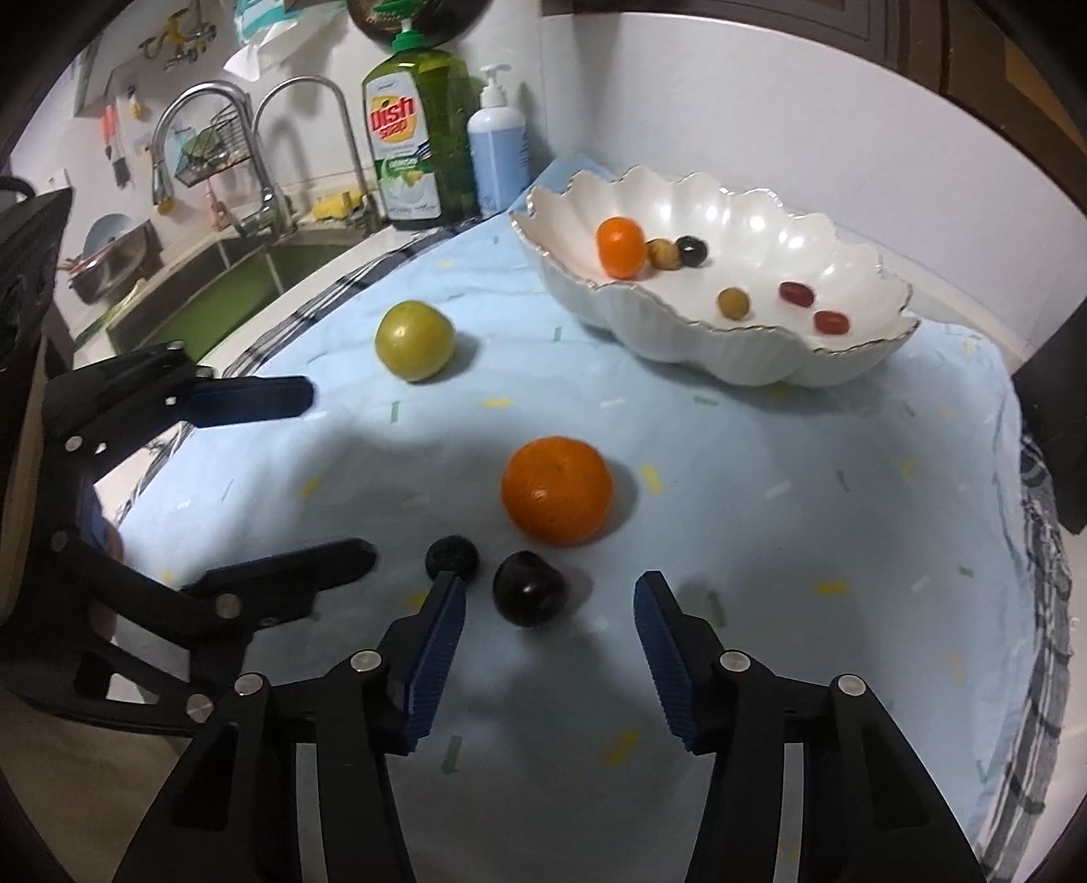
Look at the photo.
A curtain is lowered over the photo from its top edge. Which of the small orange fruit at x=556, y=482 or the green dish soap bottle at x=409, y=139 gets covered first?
the green dish soap bottle
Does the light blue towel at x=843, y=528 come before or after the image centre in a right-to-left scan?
before
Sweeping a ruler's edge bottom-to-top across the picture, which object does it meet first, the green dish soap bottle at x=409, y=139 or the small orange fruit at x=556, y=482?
the small orange fruit
